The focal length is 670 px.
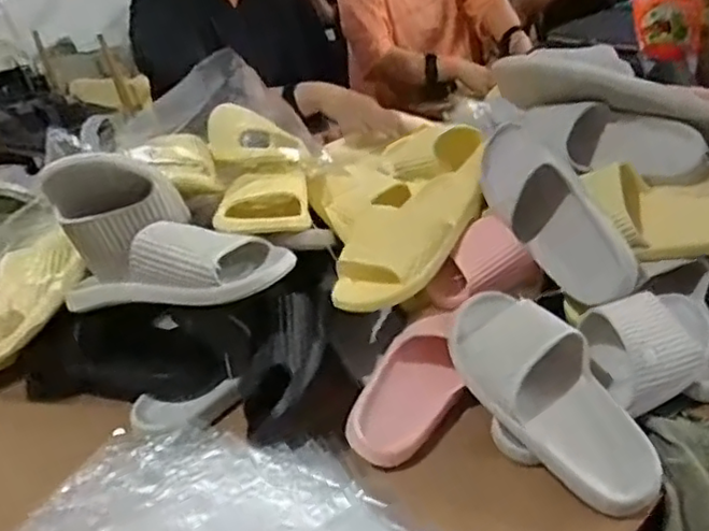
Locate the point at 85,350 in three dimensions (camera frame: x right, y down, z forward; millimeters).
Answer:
(-314, 106, 862)

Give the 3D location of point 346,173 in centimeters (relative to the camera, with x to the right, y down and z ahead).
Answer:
(-0.4, -11.5, 88.5)

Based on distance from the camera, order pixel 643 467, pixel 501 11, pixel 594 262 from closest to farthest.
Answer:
pixel 643 467 → pixel 594 262 → pixel 501 11

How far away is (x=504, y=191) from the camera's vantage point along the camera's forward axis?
0.77 meters

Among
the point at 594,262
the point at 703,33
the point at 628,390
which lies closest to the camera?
the point at 628,390

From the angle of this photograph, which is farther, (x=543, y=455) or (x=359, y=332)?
(x=359, y=332)

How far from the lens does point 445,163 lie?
3.283 ft

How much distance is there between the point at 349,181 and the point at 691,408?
48.7cm

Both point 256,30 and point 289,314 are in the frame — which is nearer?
point 289,314

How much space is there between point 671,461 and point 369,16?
142.0cm

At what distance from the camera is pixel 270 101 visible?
38.43 inches

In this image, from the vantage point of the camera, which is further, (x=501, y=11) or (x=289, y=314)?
(x=501, y=11)

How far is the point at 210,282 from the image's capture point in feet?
2.26

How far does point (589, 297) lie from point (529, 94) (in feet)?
1.09

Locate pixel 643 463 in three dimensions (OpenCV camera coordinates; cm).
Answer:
(25.9, 17.7, 55.5)

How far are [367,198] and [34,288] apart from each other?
39.1 cm

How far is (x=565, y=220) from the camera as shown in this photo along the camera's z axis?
0.73 metres

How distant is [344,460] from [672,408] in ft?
1.11

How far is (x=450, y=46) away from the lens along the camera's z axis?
1.84 meters

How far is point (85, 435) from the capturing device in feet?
2.56

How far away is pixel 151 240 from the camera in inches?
28.09

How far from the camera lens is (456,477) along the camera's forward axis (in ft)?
1.99

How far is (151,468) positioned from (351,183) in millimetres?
404
